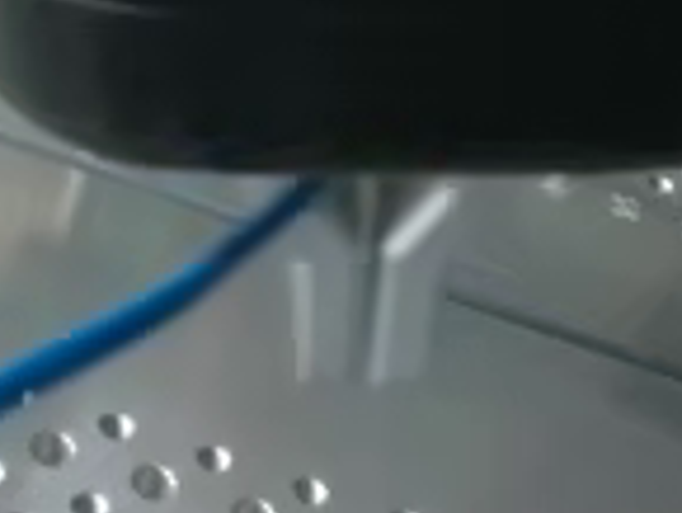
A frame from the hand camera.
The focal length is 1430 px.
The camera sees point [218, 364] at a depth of 0.296 meters.
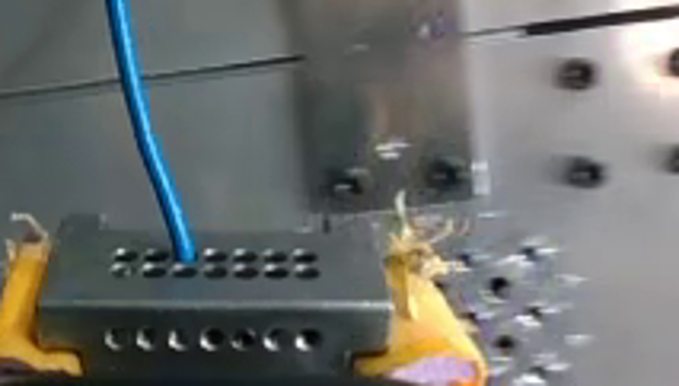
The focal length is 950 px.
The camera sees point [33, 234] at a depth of 0.317 meters.
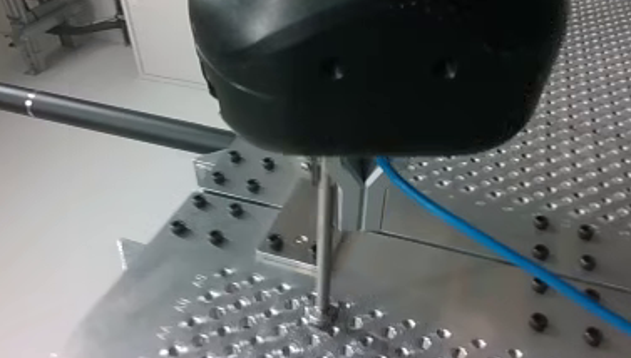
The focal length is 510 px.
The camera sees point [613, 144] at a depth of 0.442 meters.
